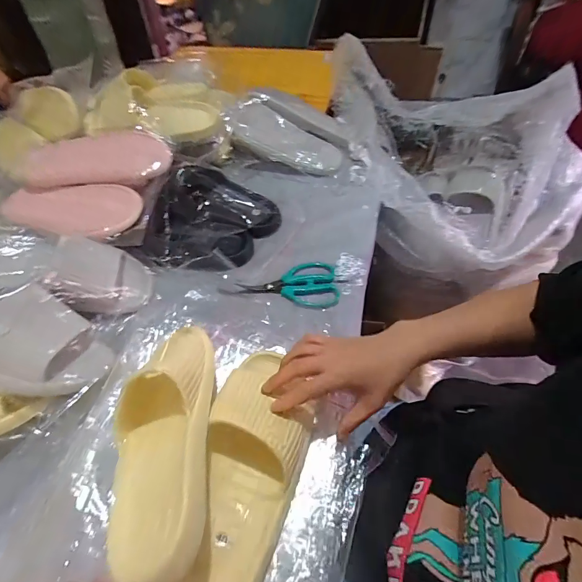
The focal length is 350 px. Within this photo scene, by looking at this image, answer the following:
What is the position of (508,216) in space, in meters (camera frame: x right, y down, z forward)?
(0.454, -0.159, 0.746)

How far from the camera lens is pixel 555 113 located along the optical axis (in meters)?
0.780

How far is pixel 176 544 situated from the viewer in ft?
0.860

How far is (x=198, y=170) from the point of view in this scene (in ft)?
1.941

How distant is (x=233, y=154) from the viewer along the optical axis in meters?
0.715

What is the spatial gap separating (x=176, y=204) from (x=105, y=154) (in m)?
0.153

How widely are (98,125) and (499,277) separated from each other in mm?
917

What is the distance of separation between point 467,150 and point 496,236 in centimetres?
38.9

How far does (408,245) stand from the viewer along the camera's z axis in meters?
0.796

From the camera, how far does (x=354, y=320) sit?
49.9 cm

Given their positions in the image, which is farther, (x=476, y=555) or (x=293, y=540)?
(x=293, y=540)

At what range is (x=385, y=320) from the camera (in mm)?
989

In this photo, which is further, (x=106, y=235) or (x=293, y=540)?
(x=106, y=235)

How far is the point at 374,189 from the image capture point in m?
0.705

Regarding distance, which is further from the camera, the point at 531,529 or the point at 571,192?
the point at 571,192

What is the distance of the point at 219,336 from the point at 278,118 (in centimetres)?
52.9

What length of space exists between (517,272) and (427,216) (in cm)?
31.4

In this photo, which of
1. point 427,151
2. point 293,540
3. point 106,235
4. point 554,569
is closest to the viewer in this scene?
point 554,569

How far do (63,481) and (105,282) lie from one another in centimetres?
25.0

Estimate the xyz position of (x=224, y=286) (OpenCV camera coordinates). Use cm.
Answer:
(-10.3, -0.8, 53.3)

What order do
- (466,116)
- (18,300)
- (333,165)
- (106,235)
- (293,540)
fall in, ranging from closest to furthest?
(293,540) → (18,300) → (106,235) → (333,165) → (466,116)

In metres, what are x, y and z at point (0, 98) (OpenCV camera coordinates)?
(-0.881, -0.585, 0.970)

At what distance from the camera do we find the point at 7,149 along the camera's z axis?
654 mm
